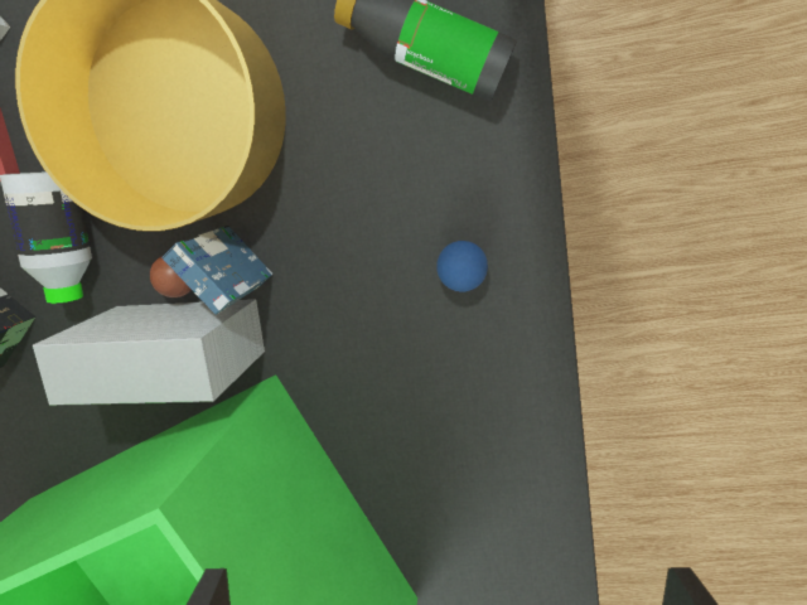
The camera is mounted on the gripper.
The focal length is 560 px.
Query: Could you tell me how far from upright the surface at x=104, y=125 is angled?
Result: 90 deg
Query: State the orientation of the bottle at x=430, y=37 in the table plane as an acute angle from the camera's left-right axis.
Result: 22 deg
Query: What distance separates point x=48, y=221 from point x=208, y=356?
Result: 19 cm
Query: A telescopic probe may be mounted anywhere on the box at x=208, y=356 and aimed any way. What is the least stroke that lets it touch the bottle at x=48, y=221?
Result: 2 cm
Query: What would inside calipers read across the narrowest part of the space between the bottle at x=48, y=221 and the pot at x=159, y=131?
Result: 2 cm
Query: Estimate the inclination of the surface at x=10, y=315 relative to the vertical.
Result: 0 deg
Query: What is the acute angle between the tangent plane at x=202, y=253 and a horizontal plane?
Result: 90 deg
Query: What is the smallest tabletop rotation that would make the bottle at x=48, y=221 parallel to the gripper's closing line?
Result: 88 deg
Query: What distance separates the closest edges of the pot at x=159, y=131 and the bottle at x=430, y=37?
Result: 6 cm
